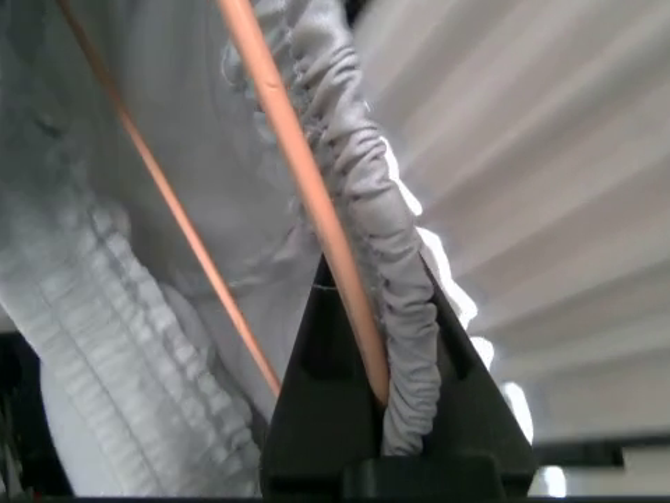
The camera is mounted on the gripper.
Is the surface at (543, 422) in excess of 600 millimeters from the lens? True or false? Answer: True
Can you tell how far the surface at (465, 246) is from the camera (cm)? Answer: Estimated at 148.0 centimeters.
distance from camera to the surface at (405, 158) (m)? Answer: 1.604 meters from the camera.
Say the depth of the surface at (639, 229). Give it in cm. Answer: Around 104.8 centimeters.
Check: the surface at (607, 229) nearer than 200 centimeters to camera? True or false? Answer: True
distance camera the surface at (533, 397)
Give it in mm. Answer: Close to 1380 millimeters.
